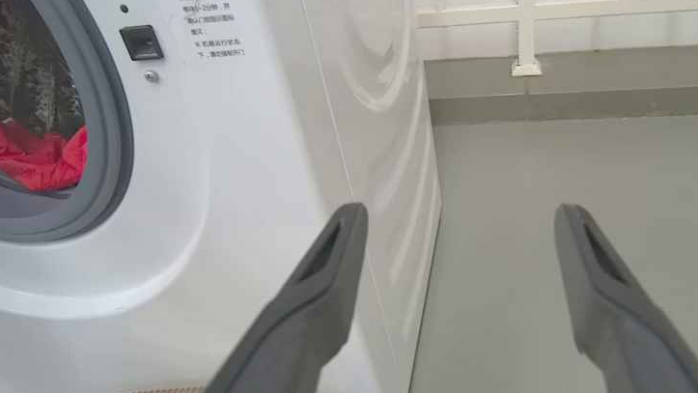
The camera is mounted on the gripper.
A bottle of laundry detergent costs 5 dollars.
**So which is further, the surface at [318, 184] or the surface at [429, 311]?**
The surface at [429, 311]

**What depth would a depth sensor at the camera report for the surface at [448, 46] (metres)?**
Approx. 1.218 metres

**Which sits in front relative to the camera, the surface at [680, 147] or the surface at [246, 280]?**
The surface at [246, 280]

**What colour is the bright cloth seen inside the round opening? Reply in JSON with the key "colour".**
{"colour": "red"}

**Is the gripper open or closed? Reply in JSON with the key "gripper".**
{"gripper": "open"}

**Give me the range from the camera to the white washing machine at [281, 112]. [metres]**
Approx. 0.303 metres

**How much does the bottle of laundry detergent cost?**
The bottle of laundry detergent costs 5 dollars.

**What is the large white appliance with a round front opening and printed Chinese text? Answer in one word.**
Washer

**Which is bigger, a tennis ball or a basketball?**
A basketball is bigger than a tennis ball.

